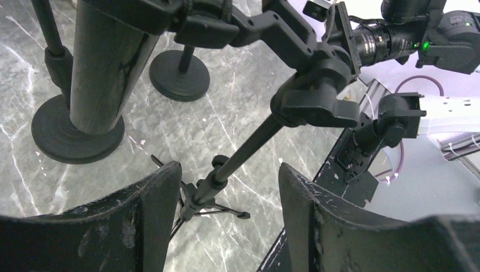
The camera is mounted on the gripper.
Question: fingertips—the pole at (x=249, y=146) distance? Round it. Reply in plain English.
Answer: 0.02 metres from the fingertips.

